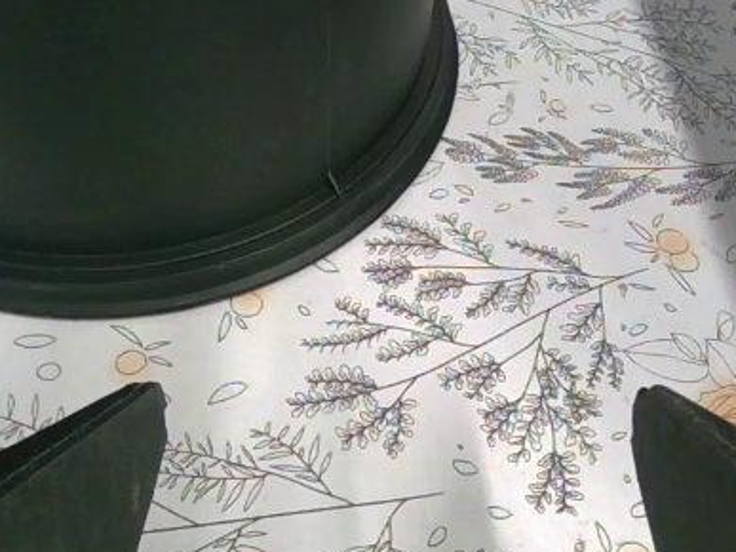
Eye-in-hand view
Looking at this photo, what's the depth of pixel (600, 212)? Close to 27.1 cm.
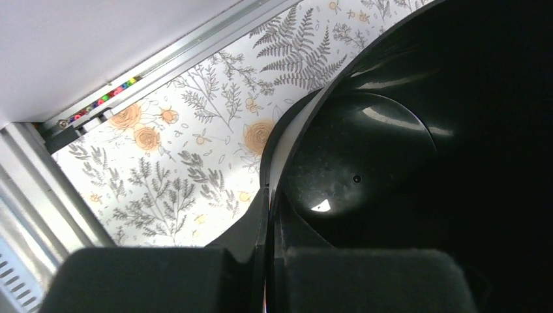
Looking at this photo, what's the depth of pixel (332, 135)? Close to 22.2 cm.
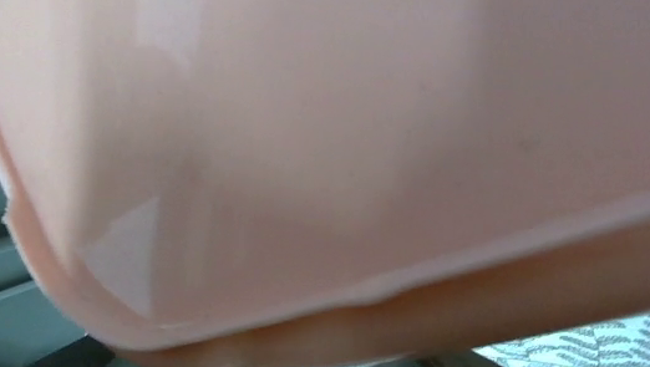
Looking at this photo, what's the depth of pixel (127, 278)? Close to 8.2 cm.
